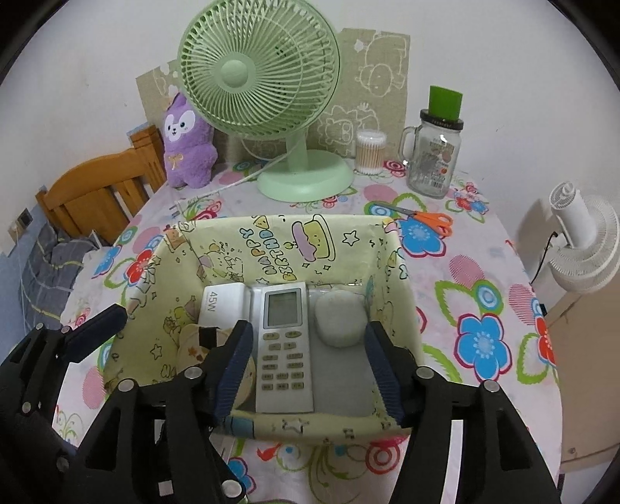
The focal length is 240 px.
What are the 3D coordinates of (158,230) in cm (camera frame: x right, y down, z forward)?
(-26.1, -6.2, 35.5)

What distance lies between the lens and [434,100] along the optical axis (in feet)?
0.818

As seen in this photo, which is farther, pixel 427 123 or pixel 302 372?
pixel 427 123

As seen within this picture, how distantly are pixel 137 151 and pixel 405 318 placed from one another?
64.9 cm

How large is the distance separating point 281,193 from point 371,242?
222mm

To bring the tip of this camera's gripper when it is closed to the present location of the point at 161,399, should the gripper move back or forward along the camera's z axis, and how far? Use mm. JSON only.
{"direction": "back", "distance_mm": 67}

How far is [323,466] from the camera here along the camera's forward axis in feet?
0.463

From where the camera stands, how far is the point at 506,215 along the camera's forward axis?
496 millimetres

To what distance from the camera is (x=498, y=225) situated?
30.6 centimetres

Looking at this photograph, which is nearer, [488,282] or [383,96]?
[488,282]

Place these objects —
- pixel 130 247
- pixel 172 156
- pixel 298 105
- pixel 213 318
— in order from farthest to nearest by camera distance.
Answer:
pixel 172 156 → pixel 130 247 → pixel 298 105 → pixel 213 318

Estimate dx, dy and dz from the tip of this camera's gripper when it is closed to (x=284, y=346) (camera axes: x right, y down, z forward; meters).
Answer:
(-0.020, 0.029, 0.057)

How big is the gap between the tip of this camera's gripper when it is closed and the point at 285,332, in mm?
72

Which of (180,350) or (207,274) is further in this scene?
(207,274)

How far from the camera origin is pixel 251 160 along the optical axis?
0.491 metres

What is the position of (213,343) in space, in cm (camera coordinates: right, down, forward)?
(-7.8, 6.4, 17.9)

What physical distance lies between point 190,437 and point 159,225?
41.4 cm

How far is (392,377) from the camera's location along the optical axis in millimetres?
74

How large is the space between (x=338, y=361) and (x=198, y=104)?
1.158 ft

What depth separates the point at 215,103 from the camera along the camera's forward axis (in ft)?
0.750

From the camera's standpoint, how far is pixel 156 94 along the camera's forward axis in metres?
0.360

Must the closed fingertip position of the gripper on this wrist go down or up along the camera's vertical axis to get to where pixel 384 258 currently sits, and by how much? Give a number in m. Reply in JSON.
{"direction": "up", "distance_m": 0.042}

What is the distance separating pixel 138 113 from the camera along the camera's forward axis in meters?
0.390

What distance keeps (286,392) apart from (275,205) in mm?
279

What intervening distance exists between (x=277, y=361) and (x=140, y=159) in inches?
23.57

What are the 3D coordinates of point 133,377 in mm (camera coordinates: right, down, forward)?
(-125, 80, 122)

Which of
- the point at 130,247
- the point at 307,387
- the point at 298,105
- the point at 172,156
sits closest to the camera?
the point at 307,387
